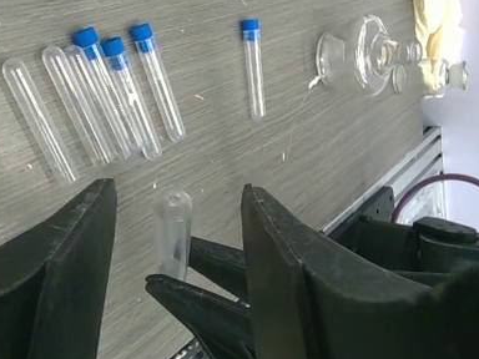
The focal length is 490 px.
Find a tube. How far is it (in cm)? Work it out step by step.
Position in the image: (15, 71)
Opposite edges: (9, 59), (71, 183)
Span in pixels = sqrt((71 - 9)^2 + (183 - 59)^2) = 139 px
Actual span: about 8.0 cm
Depth = focal length * actual span / span in pixels = 490 * 8.0 / 139 = 28.2 cm
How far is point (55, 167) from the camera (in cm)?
28.4
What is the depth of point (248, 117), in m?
0.412
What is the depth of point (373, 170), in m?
0.591
